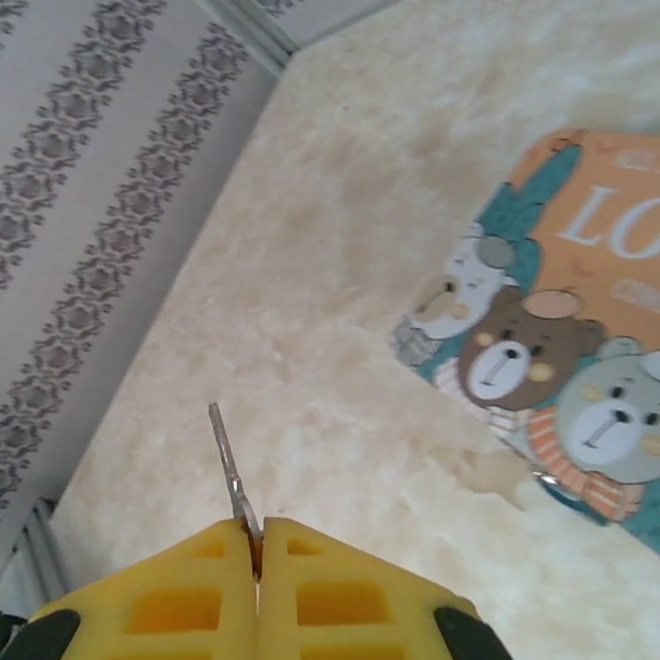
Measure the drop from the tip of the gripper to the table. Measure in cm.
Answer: about 20.1cm
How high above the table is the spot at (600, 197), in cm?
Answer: about 7.3cm
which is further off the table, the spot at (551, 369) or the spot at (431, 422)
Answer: the spot at (551, 369)
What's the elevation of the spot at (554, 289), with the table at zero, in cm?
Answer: about 7.3cm
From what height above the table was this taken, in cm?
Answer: about 26.4cm
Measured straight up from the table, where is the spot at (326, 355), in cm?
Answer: about 0.0cm
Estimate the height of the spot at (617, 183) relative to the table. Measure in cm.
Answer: about 7.3cm
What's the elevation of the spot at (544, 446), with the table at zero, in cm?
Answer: about 7.4cm
